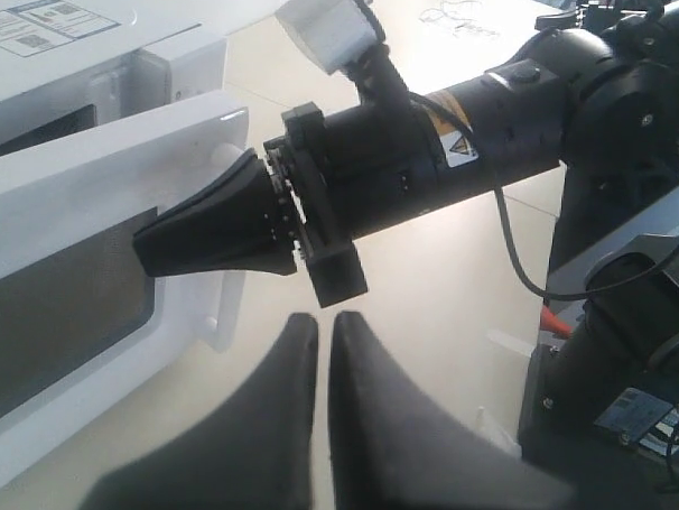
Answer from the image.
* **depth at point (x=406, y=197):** 28.5 cm
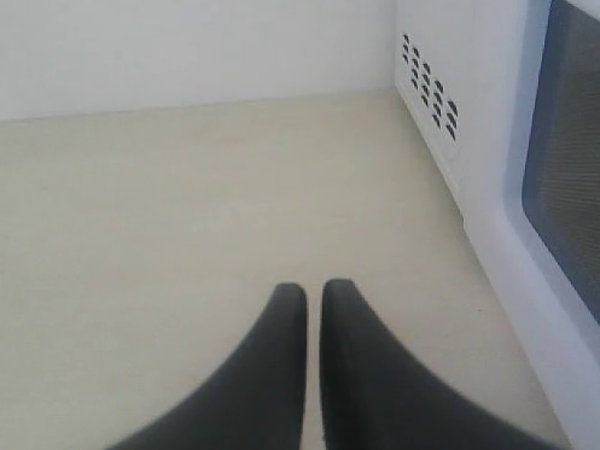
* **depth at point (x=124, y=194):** 51.9 cm
